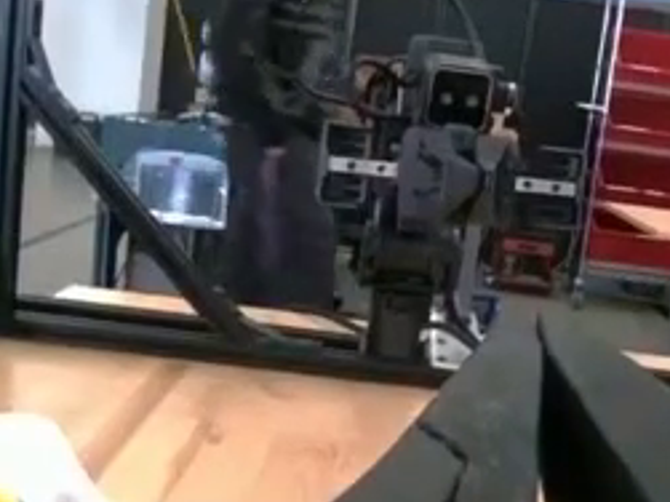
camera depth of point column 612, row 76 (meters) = 4.07
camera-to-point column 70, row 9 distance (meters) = 4.94
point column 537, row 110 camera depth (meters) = 4.24
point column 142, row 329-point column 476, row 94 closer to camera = point column 476, row 94
